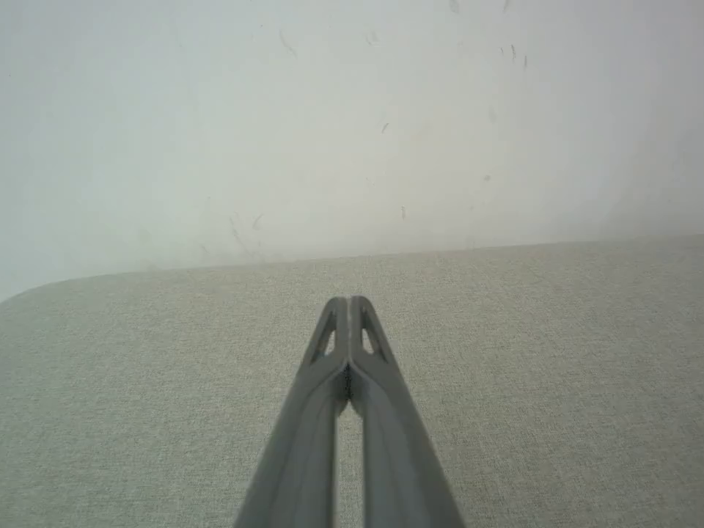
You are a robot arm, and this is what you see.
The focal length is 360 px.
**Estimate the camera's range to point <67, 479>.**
approx. 0.222 metres

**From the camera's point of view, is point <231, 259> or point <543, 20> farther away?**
point <231, 259>

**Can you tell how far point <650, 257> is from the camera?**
approx. 0.387 metres

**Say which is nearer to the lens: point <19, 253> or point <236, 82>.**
point <236, 82>

